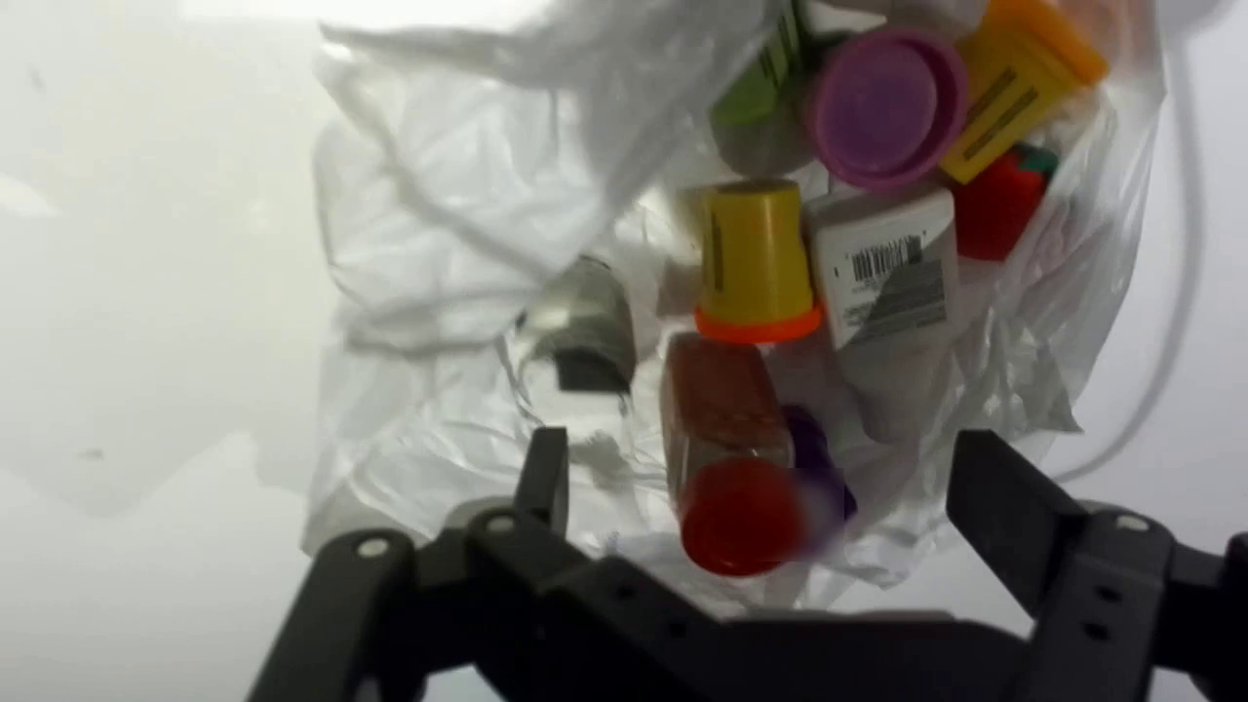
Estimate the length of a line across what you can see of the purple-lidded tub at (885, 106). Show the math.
Actual span ≈ 5.1 cm
Edges: (806, 108), (965, 108)
Apparent span = 965 − 806 = 159 px
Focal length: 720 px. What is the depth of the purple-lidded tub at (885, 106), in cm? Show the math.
Depth = focal length × actual span / apparent span = 720 × 5.1 / 159 = 23.1 cm
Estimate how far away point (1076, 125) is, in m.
0.245
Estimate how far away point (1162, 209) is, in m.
0.316
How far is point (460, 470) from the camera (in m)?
0.294
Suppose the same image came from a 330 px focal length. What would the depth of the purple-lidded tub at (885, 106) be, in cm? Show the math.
Depth = focal length × actual span / apparent span = 330 × 5.1 / 159 = 10.6 cm
